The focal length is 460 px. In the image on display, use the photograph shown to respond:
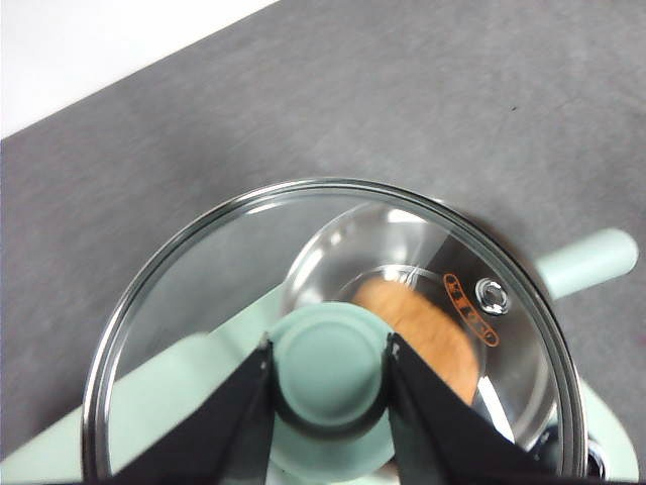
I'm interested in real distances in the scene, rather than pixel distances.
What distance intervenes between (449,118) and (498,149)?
0.197 ft

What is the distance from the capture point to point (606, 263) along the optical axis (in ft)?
0.968

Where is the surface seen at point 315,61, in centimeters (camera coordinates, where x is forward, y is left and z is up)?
(52.0, 1.7, 20.6)

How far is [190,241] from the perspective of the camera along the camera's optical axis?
0.538ft

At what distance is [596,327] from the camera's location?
39.9cm

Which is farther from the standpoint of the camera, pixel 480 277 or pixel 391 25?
pixel 391 25

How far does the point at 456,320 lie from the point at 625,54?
53.3 centimetres

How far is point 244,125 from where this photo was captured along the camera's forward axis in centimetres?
48.0

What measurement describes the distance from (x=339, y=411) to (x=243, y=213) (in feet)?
0.290

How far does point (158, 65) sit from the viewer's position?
1.677ft

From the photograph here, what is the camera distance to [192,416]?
0.274ft

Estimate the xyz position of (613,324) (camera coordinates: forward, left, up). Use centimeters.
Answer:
(40.0, -24.5, -7.1)

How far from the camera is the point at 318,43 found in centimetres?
53.1

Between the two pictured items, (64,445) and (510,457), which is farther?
(64,445)

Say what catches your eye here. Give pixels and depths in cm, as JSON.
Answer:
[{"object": "orange-brown potato", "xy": [429, 333], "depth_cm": 17.1}]

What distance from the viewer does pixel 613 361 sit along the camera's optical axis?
0.387 meters

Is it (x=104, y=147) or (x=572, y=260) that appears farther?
(x=104, y=147)

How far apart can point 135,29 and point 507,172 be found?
40.5 cm
